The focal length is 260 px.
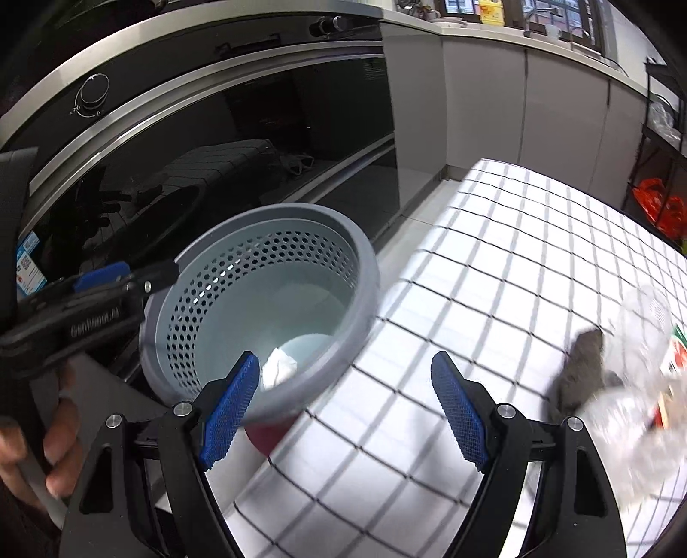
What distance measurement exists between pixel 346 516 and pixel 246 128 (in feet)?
1.62

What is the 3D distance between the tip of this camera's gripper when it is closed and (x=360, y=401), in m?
0.06

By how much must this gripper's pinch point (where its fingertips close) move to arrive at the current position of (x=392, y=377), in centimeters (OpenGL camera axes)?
(3.3, -2.5, -5.2)

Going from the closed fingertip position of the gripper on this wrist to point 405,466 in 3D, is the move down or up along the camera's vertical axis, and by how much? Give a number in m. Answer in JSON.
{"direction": "down", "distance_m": 0.075}

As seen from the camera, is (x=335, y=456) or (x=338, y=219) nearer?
(x=335, y=456)

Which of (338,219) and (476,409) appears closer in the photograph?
(476,409)

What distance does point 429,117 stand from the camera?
0.81 meters

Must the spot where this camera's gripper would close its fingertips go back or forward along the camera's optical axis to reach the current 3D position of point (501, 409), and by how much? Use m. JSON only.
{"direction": "back", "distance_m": 0.060}

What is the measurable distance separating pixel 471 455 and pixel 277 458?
139mm

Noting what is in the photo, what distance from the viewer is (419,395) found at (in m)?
0.17

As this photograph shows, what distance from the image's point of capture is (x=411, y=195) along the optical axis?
0.94 metres

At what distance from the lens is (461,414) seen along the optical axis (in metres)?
0.08

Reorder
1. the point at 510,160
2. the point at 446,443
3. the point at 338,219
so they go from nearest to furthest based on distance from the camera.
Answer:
1. the point at 446,443
2. the point at 338,219
3. the point at 510,160

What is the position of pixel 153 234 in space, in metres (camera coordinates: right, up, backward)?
(-0.279, 0.085, -0.305)

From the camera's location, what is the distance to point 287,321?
465 mm

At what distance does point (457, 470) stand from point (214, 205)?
449mm

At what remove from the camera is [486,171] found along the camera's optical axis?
0.36 meters

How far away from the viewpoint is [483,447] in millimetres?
60

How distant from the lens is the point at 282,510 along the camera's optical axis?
0.415ft

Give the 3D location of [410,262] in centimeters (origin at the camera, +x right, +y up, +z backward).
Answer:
(6.5, 3.0, -25.6)

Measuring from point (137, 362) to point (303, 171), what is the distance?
18.80 inches

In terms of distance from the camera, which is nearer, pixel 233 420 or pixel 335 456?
pixel 233 420

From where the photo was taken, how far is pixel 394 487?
0.429 feet

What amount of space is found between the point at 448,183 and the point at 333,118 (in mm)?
870

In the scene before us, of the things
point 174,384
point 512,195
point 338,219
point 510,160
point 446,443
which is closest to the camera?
point 446,443

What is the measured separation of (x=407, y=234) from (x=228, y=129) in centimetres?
74.4

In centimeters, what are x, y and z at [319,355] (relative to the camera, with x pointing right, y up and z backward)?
(-1.7, -4.3, -17.8)
